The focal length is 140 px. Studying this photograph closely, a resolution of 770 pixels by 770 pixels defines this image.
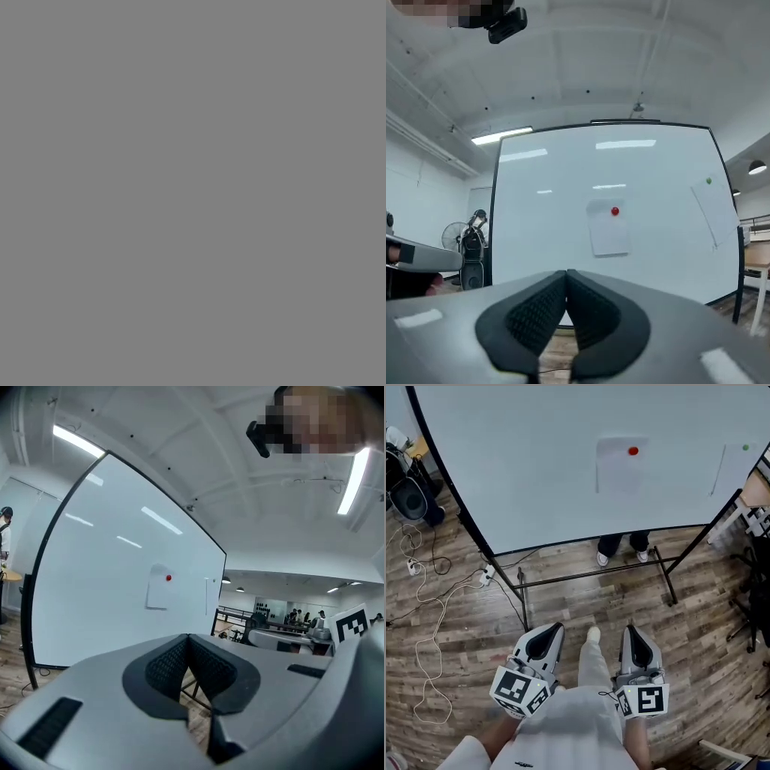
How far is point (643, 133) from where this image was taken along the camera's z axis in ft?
2.028

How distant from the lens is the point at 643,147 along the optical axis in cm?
59.9

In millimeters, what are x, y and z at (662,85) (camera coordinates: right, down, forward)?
(1655, -2045, 2194)

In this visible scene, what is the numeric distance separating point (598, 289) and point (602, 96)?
10.146 ft

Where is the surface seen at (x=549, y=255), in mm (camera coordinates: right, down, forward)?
(-106, 234, 491)

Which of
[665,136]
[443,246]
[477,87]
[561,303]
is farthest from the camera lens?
[443,246]

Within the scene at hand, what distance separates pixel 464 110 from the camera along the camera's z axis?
2231mm

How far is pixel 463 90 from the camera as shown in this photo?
1.852m

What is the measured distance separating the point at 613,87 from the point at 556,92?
3.475 feet

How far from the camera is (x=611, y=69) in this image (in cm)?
195.5

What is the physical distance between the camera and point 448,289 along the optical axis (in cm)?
177.7

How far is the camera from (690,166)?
56.4 cm

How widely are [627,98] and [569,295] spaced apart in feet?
10.690

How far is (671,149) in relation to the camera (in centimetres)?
59.1

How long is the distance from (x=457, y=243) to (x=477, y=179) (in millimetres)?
1754

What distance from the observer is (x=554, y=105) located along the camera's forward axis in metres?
2.567

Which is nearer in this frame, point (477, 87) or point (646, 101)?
point (477, 87)

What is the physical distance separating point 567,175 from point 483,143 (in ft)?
7.991

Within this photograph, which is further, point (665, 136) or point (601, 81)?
point (601, 81)

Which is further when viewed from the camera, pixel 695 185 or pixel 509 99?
pixel 509 99

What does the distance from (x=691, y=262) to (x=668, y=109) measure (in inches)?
137.09

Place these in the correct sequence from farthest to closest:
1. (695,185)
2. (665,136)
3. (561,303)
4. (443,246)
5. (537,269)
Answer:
(443,246), (665,136), (695,185), (537,269), (561,303)

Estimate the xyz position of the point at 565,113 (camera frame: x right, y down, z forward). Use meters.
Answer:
(-0.255, -1.654, 2.759)
